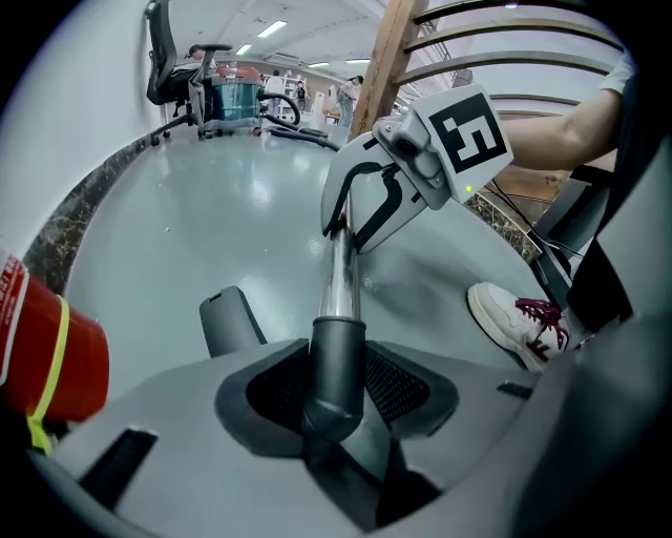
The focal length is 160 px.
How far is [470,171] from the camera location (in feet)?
0.326

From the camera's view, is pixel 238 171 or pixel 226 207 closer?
pixel 226 207

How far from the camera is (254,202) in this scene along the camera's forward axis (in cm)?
27.9

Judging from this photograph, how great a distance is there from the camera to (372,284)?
0.713ft

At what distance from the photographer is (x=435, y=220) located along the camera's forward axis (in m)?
0.438

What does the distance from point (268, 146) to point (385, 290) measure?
2.609 ft

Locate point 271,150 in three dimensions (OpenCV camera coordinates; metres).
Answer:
(-0.270, -0.486, 0.550)

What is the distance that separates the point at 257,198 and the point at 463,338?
0.446 metres

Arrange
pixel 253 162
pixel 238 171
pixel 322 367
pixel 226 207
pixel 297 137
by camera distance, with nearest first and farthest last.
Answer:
pixel 322 367 → pixel 226 207 → pixel 238 171 → pixel 253 162 → pixel 297 137

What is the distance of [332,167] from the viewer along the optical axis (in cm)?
14.3

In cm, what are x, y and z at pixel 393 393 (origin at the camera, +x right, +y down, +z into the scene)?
(2.7, 6.1, 6.1)

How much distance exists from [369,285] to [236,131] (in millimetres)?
1310

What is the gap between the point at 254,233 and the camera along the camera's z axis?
0.225 m

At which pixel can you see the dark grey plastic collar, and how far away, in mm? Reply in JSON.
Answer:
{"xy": [336, 363], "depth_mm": 90}

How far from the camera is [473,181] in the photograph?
0.337ft

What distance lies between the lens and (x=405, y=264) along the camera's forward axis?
0.264 meters

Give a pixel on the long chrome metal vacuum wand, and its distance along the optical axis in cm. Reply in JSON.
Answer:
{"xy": [338, 275], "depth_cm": 12.6}

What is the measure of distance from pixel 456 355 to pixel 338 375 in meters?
0.195

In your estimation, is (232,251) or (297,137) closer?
(232,251)
